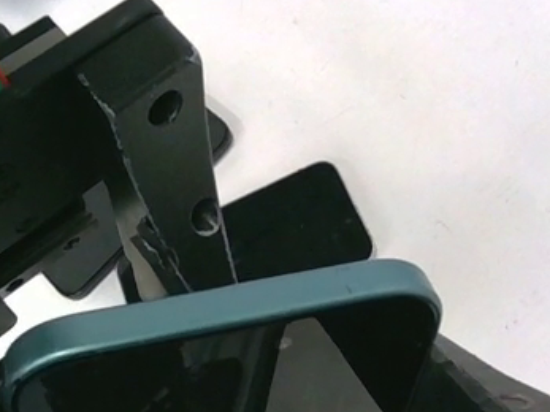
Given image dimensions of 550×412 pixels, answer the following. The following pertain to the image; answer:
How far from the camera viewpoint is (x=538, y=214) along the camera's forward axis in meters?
0.376

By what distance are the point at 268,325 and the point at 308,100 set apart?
13.34 inches

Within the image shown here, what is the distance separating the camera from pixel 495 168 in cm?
39.0

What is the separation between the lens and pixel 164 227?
0.146m

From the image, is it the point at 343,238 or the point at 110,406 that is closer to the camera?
the point at 110,406

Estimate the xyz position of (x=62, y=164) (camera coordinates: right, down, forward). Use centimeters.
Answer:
(-4.5, -0.9, 14.4)

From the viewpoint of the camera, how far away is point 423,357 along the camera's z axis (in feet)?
0.400

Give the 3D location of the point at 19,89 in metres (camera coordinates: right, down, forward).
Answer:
(-0.045, -0.020, 0.119)

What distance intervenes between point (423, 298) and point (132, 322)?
0.045 meters

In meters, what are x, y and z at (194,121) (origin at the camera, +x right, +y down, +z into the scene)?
(-0.016, -0.017, 0.138)

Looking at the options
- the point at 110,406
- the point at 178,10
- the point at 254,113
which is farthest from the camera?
the point at 178,10

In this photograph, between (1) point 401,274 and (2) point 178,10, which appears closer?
(1) point 401,274

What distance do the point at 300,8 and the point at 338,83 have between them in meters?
0.064

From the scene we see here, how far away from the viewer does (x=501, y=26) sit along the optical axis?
1.389 ft

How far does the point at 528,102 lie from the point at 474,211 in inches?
2.89

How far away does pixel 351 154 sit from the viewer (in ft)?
1.348

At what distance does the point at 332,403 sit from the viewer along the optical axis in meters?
0.119

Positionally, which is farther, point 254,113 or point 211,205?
point 254,113

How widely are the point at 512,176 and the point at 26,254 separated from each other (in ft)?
0.967

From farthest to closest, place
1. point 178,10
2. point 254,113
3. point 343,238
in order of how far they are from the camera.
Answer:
point 178,10
point 254,113
point 343,238

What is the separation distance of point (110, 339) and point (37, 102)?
0.050 meters

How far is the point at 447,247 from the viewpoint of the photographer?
378 millimetres

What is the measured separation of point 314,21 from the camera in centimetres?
45.2
